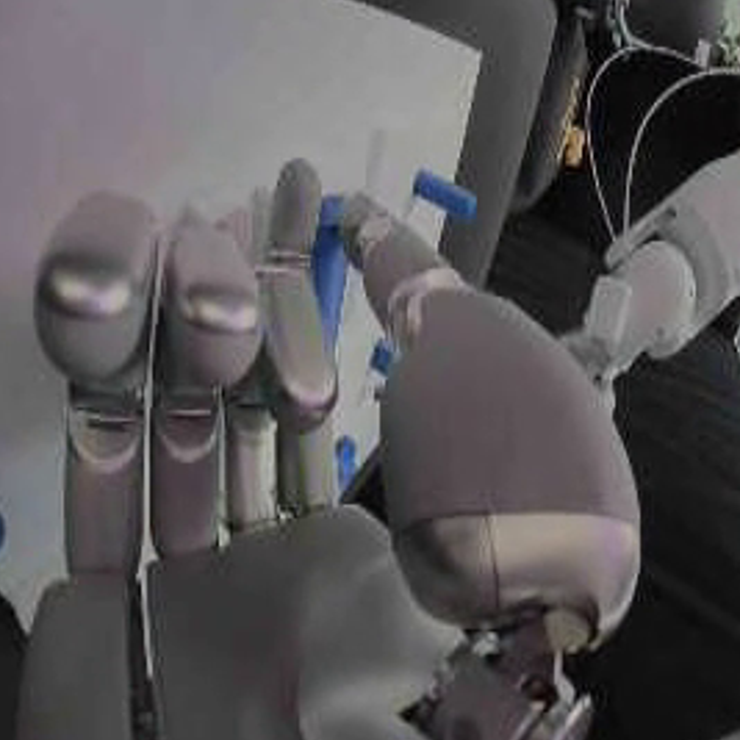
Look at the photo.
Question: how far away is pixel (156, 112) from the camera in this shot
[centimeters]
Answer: Approx. 8.6 cm

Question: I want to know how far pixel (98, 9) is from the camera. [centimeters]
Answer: Approx. 5.8 cm

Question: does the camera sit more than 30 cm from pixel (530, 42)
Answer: Yes

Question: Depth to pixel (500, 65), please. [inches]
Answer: Approx. 12.8 in

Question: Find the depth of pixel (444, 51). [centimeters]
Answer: Approx. 21.1 cm

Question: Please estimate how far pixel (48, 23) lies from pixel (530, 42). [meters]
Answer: Approx. 0.536 m

